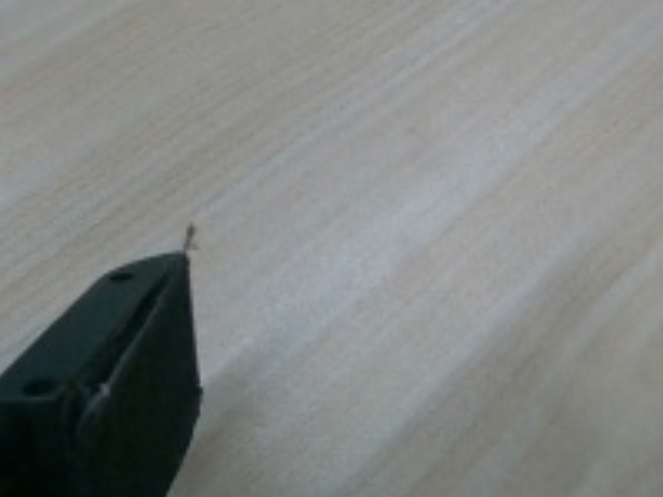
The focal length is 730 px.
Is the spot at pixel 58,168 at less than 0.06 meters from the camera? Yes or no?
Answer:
no
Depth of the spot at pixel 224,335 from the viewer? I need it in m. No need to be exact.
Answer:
0.12 meters, roughly.
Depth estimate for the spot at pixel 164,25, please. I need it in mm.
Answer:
Approximately 152 millimeters.
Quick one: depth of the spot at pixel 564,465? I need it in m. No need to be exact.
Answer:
Looks like 0.11 meters.
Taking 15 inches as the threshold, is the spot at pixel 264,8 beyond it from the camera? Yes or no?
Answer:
no
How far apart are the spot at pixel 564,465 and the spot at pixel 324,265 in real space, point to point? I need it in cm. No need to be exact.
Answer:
That's roughly 5 centimeters.
